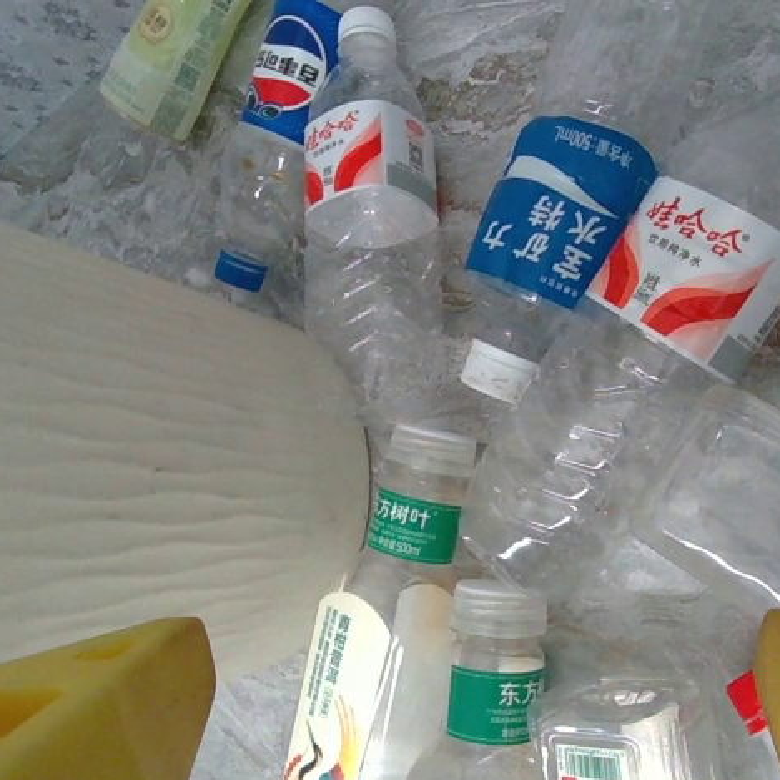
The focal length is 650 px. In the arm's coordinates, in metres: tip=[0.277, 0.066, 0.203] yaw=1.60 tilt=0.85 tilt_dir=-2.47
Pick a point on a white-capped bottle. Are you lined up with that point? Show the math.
White-capped bottle: pixel (710, 261)
Spot straight below the gripper: (763, 572)
Offset right in the picture ≈ 0.007 m (as if seen from straight overhead; perspective puts the point's pixel left of the landing spot)
Offset up in the picture ≈ 0.101 m
Picture right, in the arm's axes = (cos(yaw), sin(yaw)) = (cos(1.60), sin(1.60)) = (-0.029, 1.000)
Picture up, in the arm's axes = (-sin(yaw), cos(yaw)) = (-1.000, -0.029)
Move = offset right × picture right + offset up × picture up = 0.007 × (-0.029, 1.000) + 0.101 × (-1.000, -0.029) = (-0.101, 0.004) m
Goal = tip + move = (0.277, 0.066) + (-0.101, 0.004) = (0.176, 0.070) m
Length of the move = √((-0.101)² + 0.004²) = 0.101 m
Lined up (within 0.02 m)? 0.101 ≥ 0.02, so no
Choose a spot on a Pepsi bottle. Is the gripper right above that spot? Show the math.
Pepsi bottle: pixel (263, 165)
Spot straight below the gripper: (763, 572)
Offset right in the picture ≈ -0.244 m
Offset up in the picture ≈ 0.233 m
Picture right, in the arm's axes = (cos(yaw), sin(yaw)) = (cos(1.60), sin(1.60)) = (-0.029, 1.000)
Picture up, in the arm's axes = (-sin(yaw), cos(yaw)) = (-1.000, -0.029)
Move = offset right × picture right + offset up × picture up = -0.244 × (-0.029, 1.000) + 0.233 × (-1.000, -0.029) = (-0.226, -0.251) m
Goal = tip + move = (0.277, 0.066) + (-0.226, -0.251) = (0.051, -0.185) m
Length of the move = √((-0.226)² + (-0.251)²) = 0.338 m
Lined up (within 0.02 m)? 0.338 ≥ 0.02, so no
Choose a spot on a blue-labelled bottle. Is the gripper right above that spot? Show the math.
Blue-labelled bottle: pixel (621, 62)
Spot straight below the gripper: (763, 572)
Offset right in the picture ≈ -0.036 m
Offset up in the picture ≈ 0.231 m
Picture right, in the arm's axes = (cos(yaw), sin(yaw)) = (cos(1.60), sin(1.60)) = (-0.029, 1.000)
Picture up, in the arm's axes = (-sin(yaw), cos(yaw)) = (-1.000, -0.029)
Move = offset right × picture right + offset up × picture up = -0.036 × (-0.029, 1.000) + 0.231 × (-1.000, -0.029) = (-0.230, -0.043) m
Goal = tip + move = (0.277, 0.066) + (-0.230, -0.043) = (0.047, 0.023) m
Length of the move = √((-0.230)² + (-0.043)²) = 0.234 m
Lined up (within 0.02 m)? 0.234 ≥ 0.02, so no
